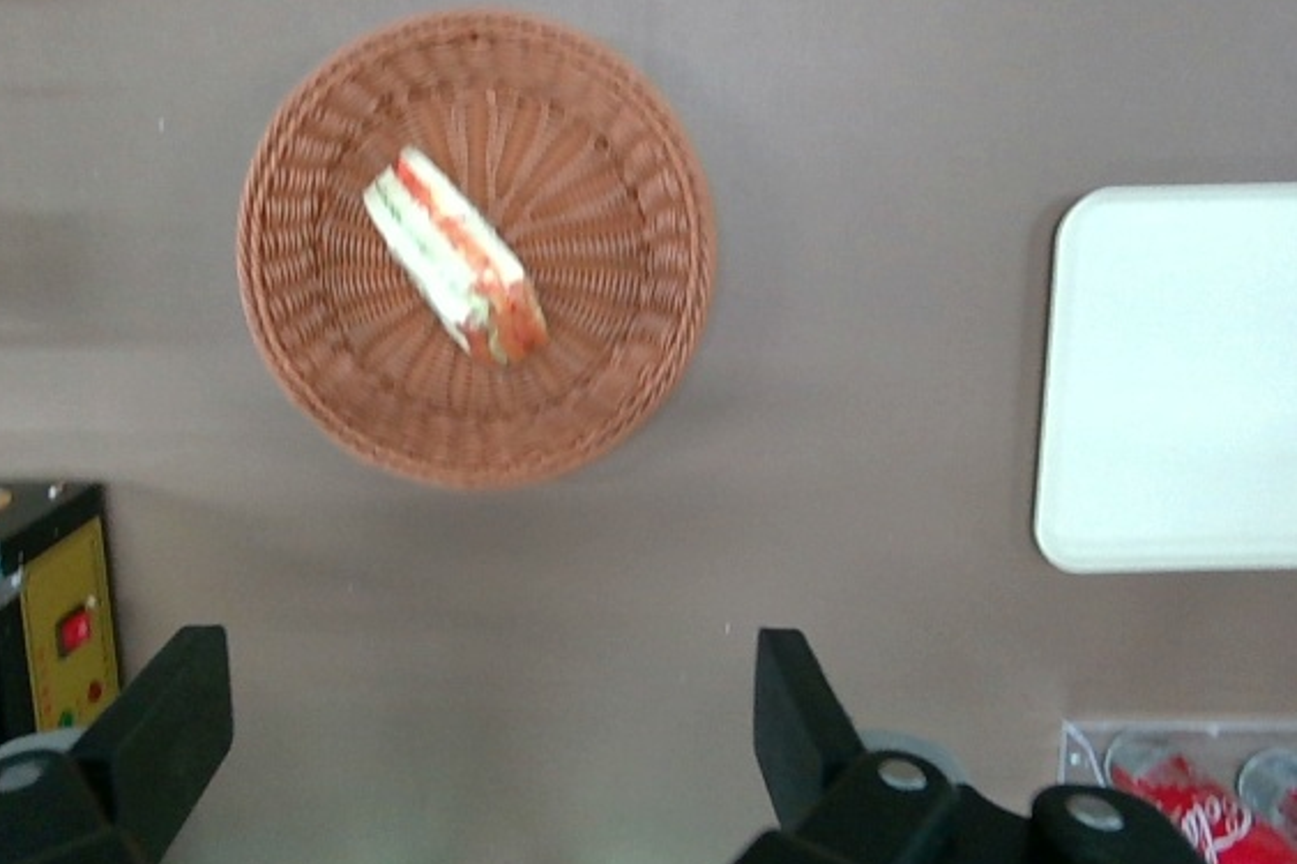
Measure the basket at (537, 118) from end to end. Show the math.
Real span ~ 28.9 cm
Edge pixels: (476, 12), (476, 487)
Span in pixels = 487 - 12 = 475 px
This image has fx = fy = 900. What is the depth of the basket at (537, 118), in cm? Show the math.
Distance = focal length * real span / span in pixels = 900 * 28.9 / 475 = 54.8 cm
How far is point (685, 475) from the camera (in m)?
0.629
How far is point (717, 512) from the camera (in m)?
0.634
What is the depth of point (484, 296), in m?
0.478
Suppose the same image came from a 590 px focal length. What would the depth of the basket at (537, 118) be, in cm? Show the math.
Distance = focal length * real span / span in pixels = 590 * 28.9 / 475 = 35.9 cm
